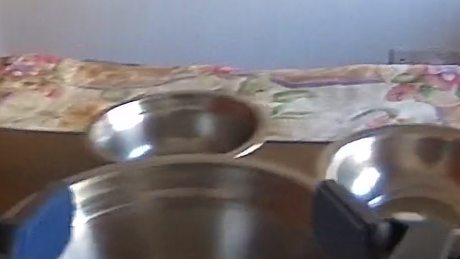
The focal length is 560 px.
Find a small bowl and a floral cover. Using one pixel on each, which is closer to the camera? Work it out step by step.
Small bowl: at (191, 122), depth ~ 41.5 cm
Floral cover: at (37, 91), depth ~ 132.1 cm
Depths: 41.5 < 132.1
Answer: small bowl
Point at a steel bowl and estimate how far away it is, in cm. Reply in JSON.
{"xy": [458, 176], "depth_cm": 31.7}
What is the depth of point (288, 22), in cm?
209.7
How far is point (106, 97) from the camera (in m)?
1.32
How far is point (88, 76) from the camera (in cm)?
145.3
